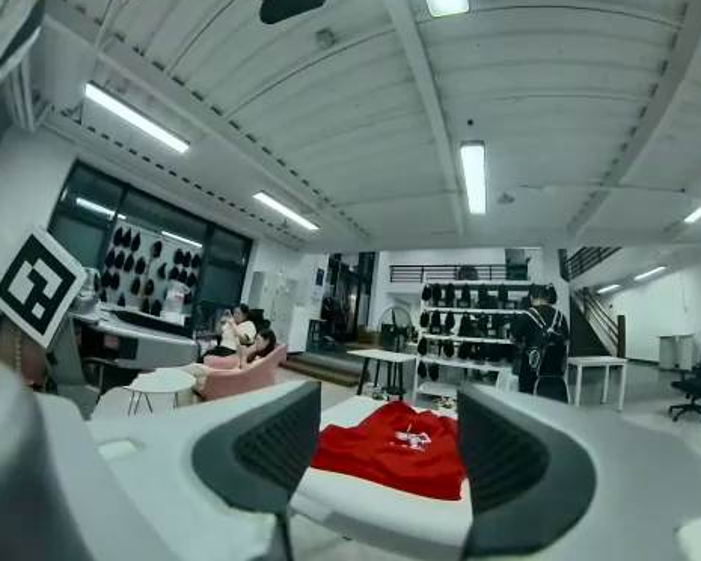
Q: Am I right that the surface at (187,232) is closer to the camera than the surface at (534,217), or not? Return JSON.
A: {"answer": false}
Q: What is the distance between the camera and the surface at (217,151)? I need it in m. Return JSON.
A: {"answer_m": 2.47}
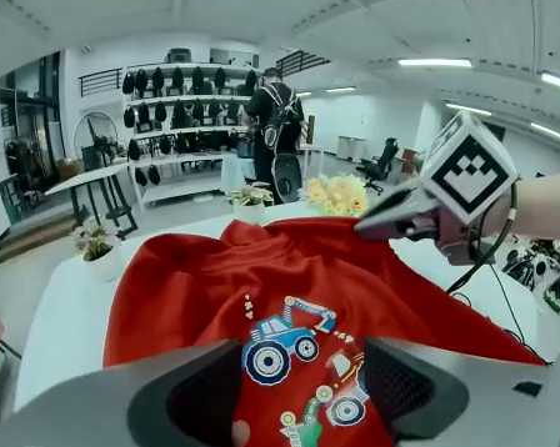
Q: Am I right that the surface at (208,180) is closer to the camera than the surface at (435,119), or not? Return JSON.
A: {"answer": true}
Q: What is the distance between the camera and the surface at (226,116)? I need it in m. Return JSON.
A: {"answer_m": 2.59}
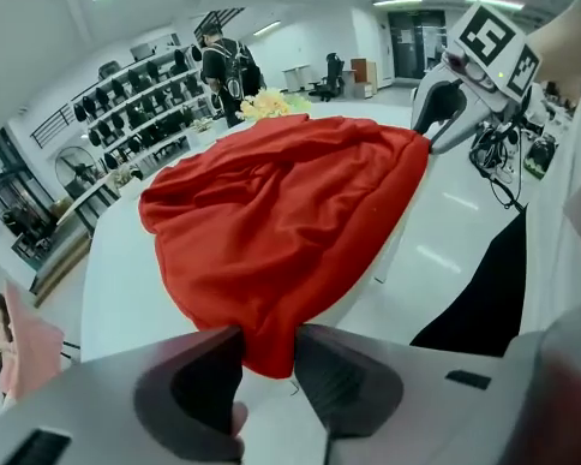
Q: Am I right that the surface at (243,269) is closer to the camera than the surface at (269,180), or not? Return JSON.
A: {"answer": true}
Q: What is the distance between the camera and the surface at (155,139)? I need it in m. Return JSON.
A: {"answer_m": 2.14}
